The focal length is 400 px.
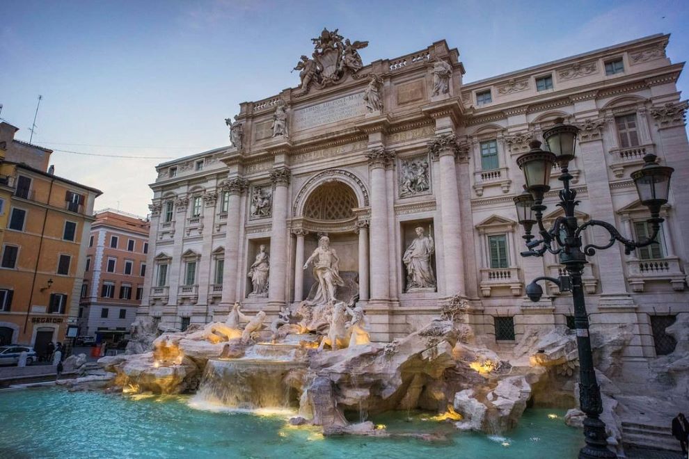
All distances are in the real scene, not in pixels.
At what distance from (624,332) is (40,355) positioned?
1126 inches

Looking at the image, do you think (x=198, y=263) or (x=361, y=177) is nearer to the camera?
(x=361, y=177)

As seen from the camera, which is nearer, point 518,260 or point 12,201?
point 518,260

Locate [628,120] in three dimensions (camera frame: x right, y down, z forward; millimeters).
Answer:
(10768, -4125, 15070)

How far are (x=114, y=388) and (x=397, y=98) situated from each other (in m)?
16.6

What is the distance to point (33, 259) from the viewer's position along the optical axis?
78.0ft

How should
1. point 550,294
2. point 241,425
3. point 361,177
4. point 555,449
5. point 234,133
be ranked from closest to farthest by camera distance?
point 555,449 → point 241,425 → point 550,294 → point 361,177 → point 234,133

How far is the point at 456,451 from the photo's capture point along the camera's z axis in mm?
8148

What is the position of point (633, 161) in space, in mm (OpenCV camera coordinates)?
(10470, -2457, 14406)

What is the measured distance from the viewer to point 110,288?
3506 centimetres

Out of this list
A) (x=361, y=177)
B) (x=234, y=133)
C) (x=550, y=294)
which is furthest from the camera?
(x=234, y=133)

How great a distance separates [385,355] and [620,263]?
9.17m

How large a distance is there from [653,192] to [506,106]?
12523mm

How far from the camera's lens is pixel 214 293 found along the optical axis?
2186 cm

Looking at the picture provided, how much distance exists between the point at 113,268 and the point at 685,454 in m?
38.8

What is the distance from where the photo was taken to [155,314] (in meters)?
23.6

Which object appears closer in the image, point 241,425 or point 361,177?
point 241,425

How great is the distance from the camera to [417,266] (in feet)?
54.3

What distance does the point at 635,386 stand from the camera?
12.6m

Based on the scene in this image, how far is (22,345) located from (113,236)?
598 inches

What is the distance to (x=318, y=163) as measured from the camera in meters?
19.9

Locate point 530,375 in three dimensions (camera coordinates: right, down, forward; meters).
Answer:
(5.49, 4.30, 11.73)

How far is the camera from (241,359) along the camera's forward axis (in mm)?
13266
